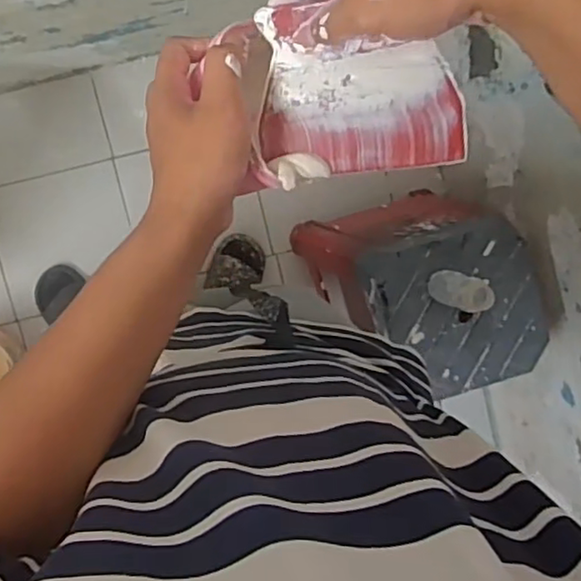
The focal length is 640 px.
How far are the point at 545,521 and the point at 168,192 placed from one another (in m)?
0.26

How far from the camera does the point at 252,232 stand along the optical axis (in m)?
1.50

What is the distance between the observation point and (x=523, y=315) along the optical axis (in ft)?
3.68

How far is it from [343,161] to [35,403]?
0.24 meters

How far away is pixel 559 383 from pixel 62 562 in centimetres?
117.1

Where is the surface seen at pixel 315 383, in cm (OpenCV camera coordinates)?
(1.4, 5.9, 42.7)

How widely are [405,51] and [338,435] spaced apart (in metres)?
0.22

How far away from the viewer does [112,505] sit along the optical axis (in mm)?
335

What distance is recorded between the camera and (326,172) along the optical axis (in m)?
0.41

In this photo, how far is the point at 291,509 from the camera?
0.988 ft

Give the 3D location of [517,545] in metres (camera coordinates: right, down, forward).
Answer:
(0.098, 0.112, 0.302)

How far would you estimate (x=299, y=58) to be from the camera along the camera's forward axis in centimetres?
39.2

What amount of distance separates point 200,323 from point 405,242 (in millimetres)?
559

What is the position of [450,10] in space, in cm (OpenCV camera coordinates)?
(7.7, -13.9, 31.8)

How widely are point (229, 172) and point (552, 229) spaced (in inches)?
36.44

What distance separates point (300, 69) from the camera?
0.39m

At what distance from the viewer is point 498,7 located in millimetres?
319

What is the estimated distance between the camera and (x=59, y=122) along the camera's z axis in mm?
1341
